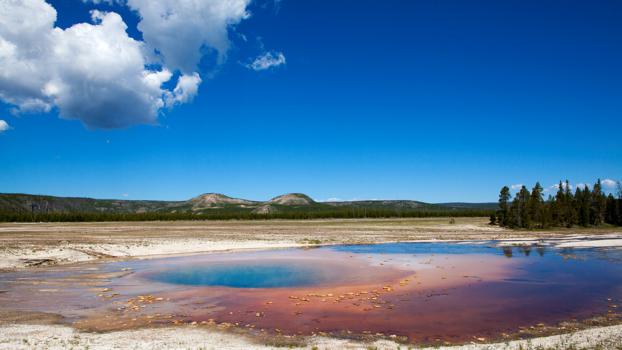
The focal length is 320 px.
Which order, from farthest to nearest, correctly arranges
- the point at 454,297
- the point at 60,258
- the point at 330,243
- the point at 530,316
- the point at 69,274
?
the point at 330,243 → the point at 60,258 → the point at 69,274 → the point at 454,297 → the point at 530,316

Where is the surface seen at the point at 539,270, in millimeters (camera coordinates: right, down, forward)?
(15943, 6668, 22078)

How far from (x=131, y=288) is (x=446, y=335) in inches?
603

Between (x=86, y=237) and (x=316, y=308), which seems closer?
(x=316, y=308)

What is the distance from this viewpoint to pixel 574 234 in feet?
190

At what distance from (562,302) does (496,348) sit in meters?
8.04

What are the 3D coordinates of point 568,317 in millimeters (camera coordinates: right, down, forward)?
(9637, 5343, 11867)

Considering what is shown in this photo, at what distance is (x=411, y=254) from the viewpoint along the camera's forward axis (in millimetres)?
30750

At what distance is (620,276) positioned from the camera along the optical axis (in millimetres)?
19672

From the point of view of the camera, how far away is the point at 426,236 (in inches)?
2133

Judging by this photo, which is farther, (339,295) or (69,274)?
(69,274)

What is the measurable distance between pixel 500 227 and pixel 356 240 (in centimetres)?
5119

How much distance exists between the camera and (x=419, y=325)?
11.1 meters

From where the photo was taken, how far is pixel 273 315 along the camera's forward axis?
12328mm

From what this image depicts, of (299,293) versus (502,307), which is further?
(299,293)

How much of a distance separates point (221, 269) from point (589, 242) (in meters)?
48.1

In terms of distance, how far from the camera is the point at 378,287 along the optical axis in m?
17.0

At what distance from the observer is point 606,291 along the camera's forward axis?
623 inches

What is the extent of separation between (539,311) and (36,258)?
3355cm

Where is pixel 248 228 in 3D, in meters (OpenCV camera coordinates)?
(-15.24, 13.18, 77.44)

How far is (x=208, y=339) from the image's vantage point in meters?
9.58

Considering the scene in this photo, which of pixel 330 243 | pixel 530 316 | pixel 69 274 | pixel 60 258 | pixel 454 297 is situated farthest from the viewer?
pixel 330 243

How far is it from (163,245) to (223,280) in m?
21.5
